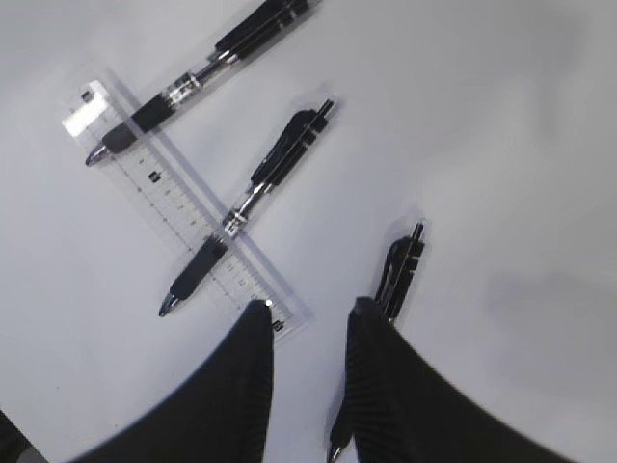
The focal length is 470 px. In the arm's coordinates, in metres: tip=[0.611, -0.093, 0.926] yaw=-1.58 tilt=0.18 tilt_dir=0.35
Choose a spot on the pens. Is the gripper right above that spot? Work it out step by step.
Pens: at (281, 164)
Spot straight below the gripper: (316, 196)
Gap right in the picture ≈ -0.018 m
Gap up in the picture ≈ 0.018 m
Picture right, in the arm's axes = (cos(yaw), sin(yaw)) = (cos(-1.58), sin(-1.58)) = (-0.009, -1.000)
Picture up, in the arm's axes = (-sin(yaw), cos(yaw)) = (1.000, -0.009)
Move = gap right × picture right + gap up × picture up = -0.018 × (-0.009, -1.000) + 0.018 × (1.000, -0.009) = (0.018, 0.018) m
New position = tip + move = (0.611, -0.093) + (0.018, 0.018) = (0.629, -0.075) m
Length of the move = √(0.018² + 0.018²) = 0.025 m
Lined up (within 0.02 m)? 0.025 ≥ 0.02, so no
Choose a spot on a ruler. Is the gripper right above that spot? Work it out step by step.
Ruler: at (188, 203)
Spot straight below the gripper: (316, 196)
Gap right in the picture ≈ -0.067 m
Gap up in the picture ≈ -0.003 m
Picture right, in the arm's axes = (cos(yaw), sin(yaw)) = (cos(-1.58), sin(-1.58)) = (-0.009, -1.000)
Picture up, in the arm's axes = (-sin(yaw), cos(yaw)) = (1.000, -0.009)
Move = gap right × picture right + gap up × picture up = -0.067 × (-0.009, -1.000) + (-0.003) × (1.000, -0.009) = (-0.002, 0.067) m
New position = tip + move = (0.611, -0.093) + (-0.002, 0.067) = (0.609, -0.026) m
Length of the move = √((-0.002)² + 0.067²) = 0.067 m
Lined up (within 0.02 m)? 0.067 ≥ 0.02, so no
